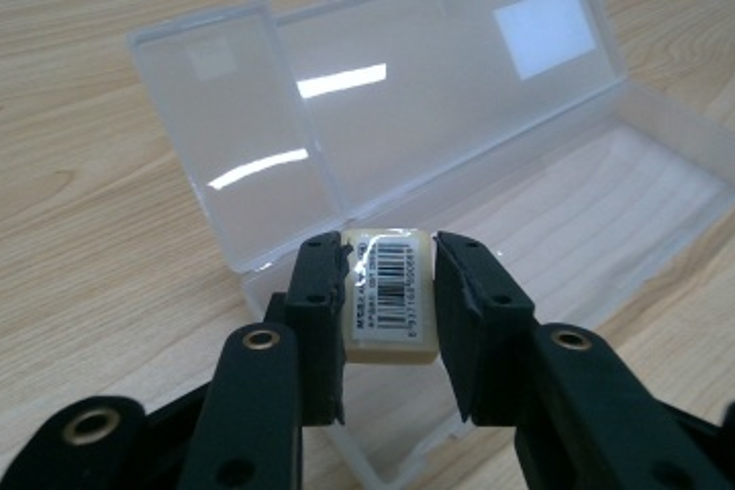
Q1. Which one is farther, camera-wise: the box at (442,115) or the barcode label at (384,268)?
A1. the box

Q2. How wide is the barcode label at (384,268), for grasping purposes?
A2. around 15 mm

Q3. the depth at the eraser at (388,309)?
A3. around 97 mm

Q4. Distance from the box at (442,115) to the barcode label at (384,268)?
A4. around 89 mm

